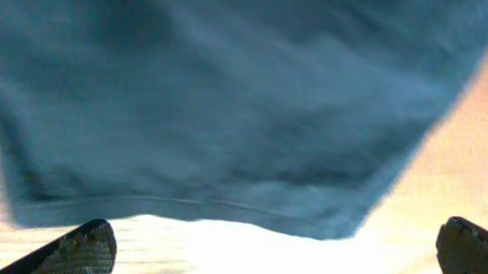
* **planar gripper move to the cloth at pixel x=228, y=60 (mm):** left by 25; up by 18
